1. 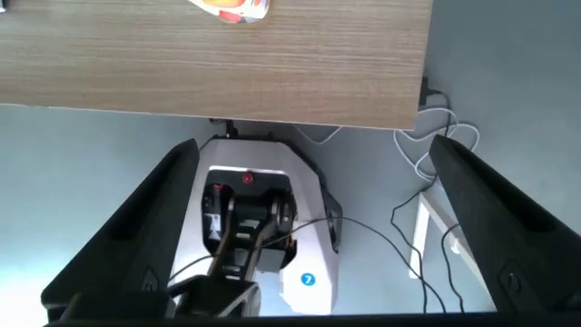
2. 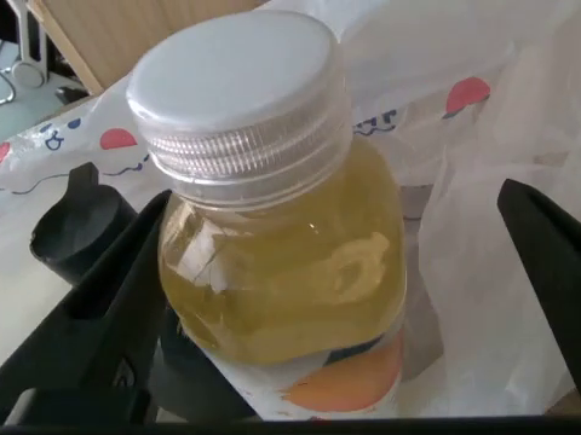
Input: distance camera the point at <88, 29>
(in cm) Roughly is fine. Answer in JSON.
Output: {"answer_cm": 49}
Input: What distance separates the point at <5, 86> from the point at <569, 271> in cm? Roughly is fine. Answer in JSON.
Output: {"answer_cm": 287}
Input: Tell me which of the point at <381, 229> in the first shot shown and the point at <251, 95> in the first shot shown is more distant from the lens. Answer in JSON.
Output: {"answer": "point at <381, 229> in the first shot shown"}
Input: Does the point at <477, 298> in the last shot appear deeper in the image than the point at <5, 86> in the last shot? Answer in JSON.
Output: {"answer": false}
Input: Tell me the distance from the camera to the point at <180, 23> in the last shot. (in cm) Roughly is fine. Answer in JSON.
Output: {"answer_cm": 50}
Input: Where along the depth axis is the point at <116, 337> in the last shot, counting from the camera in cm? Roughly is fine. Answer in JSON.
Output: {"answer_cm": 8}
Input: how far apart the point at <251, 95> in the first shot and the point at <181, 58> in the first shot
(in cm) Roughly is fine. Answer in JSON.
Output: {"answer_cm": 10}
